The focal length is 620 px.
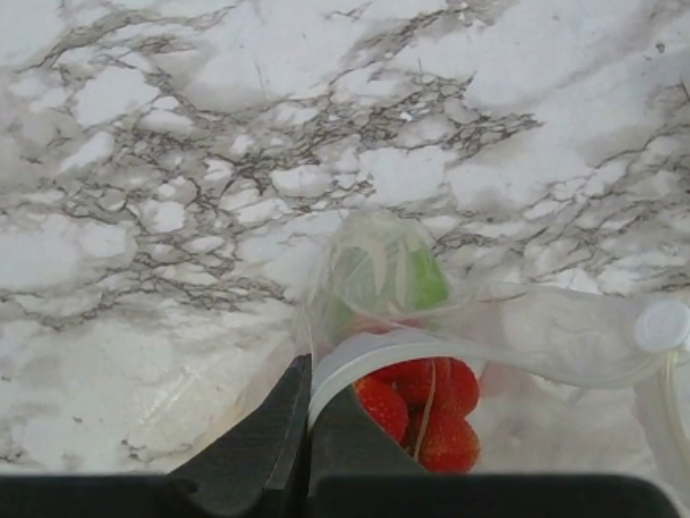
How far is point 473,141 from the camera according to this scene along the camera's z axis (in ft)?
1.379

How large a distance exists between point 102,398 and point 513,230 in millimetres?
282

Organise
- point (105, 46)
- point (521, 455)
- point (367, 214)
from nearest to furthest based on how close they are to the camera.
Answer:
1. point (521, 455)
2. point (367, 214)
3. point (105, 46)

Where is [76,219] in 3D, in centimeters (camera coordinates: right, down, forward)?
(-17.7, -2.6, 41.1)

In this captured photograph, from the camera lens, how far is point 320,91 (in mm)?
432

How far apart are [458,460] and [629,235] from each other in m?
0.197

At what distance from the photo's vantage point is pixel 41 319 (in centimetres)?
39.5

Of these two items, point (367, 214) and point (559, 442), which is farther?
point (367, 214)

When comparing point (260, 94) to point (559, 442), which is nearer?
point (559, 442)

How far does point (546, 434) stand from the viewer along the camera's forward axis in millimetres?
372

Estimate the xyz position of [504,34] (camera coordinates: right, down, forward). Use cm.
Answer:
(11.1, -15.7, 44.0)

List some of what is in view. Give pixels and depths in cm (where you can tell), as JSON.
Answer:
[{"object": "zipper", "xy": [361, 352]}, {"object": "green lime", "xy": [382, 278]}, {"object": "marble table", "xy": [73, 143], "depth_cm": 42.5}, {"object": "zip-top bag", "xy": [532, 333], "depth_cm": 38.3}]

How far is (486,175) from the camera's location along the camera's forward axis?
414 millimetres

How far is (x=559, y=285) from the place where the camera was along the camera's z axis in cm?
39.5

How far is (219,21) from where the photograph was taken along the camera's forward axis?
44.6 centimetres

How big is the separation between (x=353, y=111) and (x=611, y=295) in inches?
8.18

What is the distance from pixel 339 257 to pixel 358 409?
29.0cm

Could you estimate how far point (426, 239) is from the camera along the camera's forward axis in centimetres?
40.3
